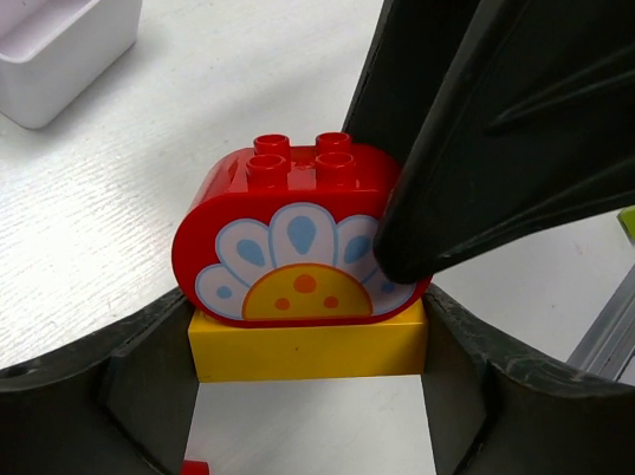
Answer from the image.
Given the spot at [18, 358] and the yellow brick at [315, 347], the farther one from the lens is the spot at [18, 358].
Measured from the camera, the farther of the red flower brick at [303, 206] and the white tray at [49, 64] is the white tray.
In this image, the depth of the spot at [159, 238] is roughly 26.9 centimeters.
